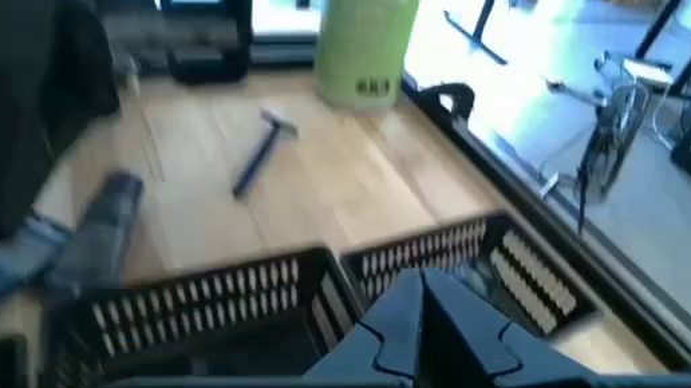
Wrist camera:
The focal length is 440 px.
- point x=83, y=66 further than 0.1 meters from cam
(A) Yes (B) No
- (A)
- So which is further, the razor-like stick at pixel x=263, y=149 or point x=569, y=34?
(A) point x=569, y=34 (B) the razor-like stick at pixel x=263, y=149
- (A)
